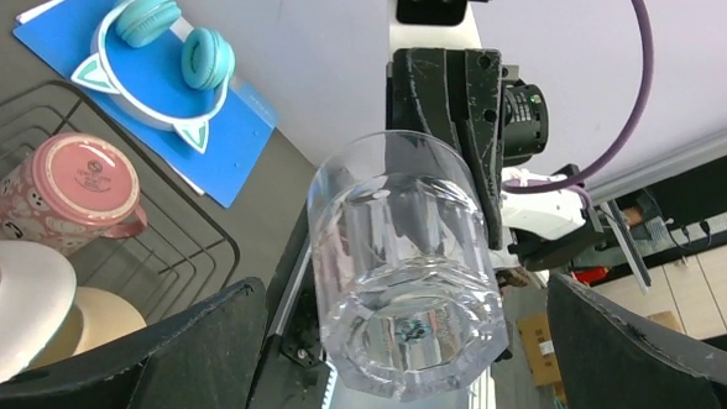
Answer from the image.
**Suppose the pink mug moved straight down the image without any sideways drift. Would it end up in the right half of the frame?
(A) no
(B) yes**
(A) no

**If the goal is to get the pink mug nearer the photo's vertical midline, should I tap its right or left side?
(A) right
(B) left**
(B) left

